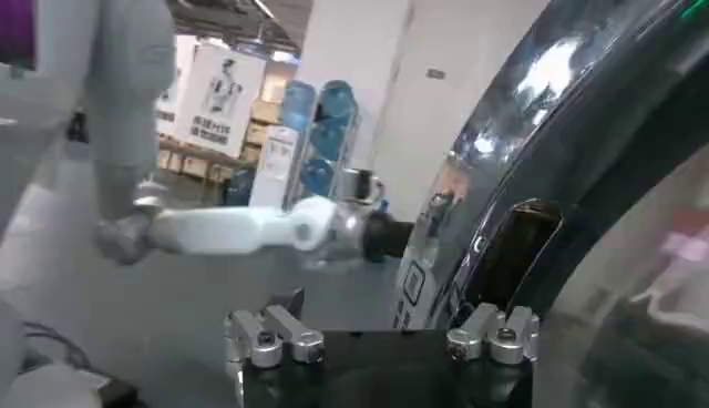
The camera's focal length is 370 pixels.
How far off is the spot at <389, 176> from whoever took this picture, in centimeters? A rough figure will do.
230
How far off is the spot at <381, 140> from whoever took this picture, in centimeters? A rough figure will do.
227
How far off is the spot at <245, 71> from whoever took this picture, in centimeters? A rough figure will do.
232
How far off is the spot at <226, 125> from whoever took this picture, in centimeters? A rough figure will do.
239
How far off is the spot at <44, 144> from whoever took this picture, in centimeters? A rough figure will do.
31
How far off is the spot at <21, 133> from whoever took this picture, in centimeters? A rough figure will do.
28
